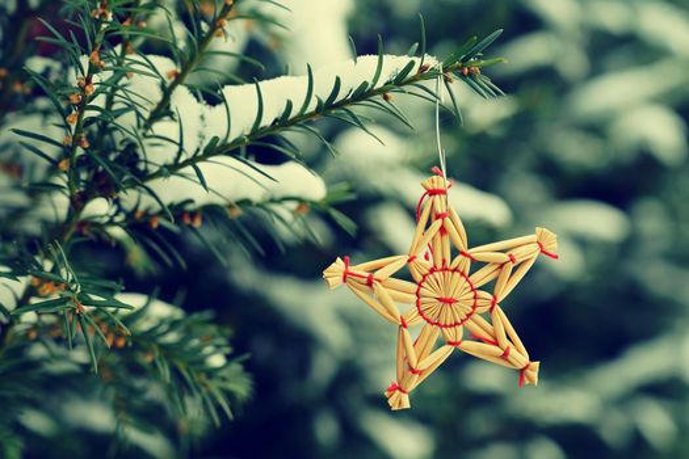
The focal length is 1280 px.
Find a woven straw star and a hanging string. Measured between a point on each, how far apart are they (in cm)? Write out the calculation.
Woven straw star: at (446, 294), depth ≈ 45.6 cm
Hanging string: at (437, 131), depth ≈ 46.1 cm
Gap across the image ≈ 5.9 cm
Depth gap = 46.1 - 45.6 = 0.5 cm
Straight-line distance = √(gap across the image² + depth gap²) = √(5.9² + 0.5²) = 5.9 cm
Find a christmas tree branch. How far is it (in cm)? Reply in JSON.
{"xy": [335, 108], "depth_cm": 43.0}
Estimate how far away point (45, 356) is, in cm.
52.5
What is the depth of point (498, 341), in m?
0.462
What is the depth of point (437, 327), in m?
0.464
